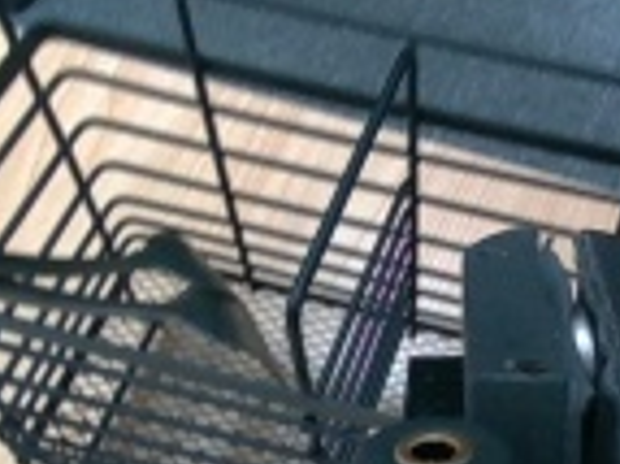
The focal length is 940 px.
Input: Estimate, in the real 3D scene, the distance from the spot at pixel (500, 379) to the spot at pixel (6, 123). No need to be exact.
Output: About 0.36 m, straight-line.
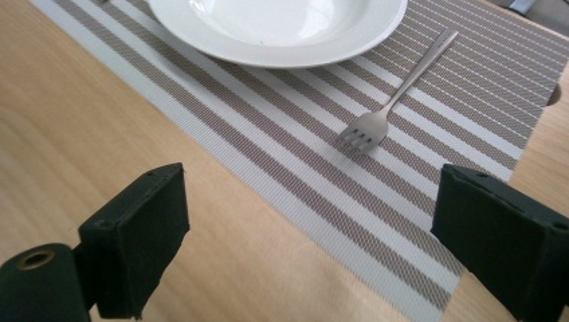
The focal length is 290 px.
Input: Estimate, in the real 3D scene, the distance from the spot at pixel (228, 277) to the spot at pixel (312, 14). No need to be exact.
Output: About 0.23 m, straight-line.
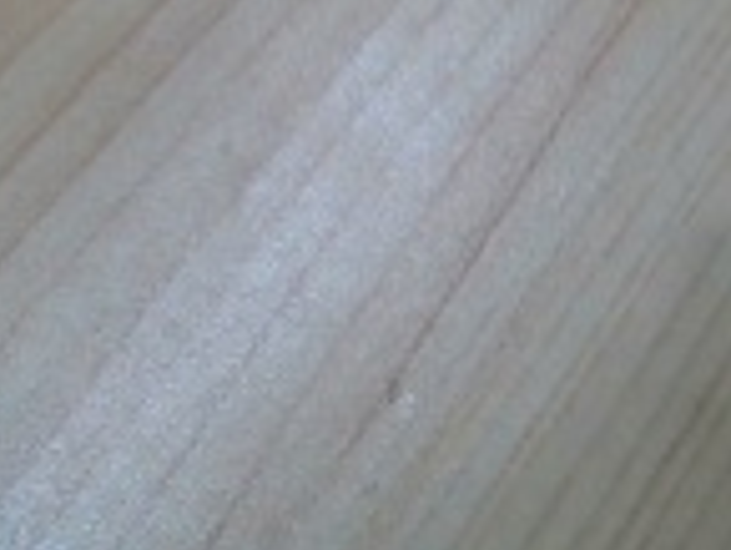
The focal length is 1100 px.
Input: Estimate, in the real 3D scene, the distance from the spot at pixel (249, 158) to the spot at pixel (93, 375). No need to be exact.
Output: About 0.03 m, straight-line.
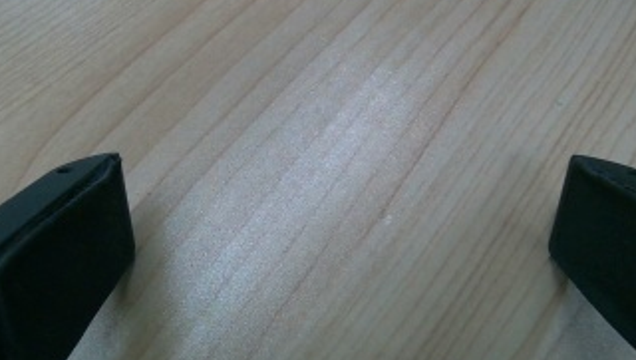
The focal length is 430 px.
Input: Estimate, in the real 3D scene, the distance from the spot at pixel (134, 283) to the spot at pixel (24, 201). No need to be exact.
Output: About 0.03 m, straight-line.
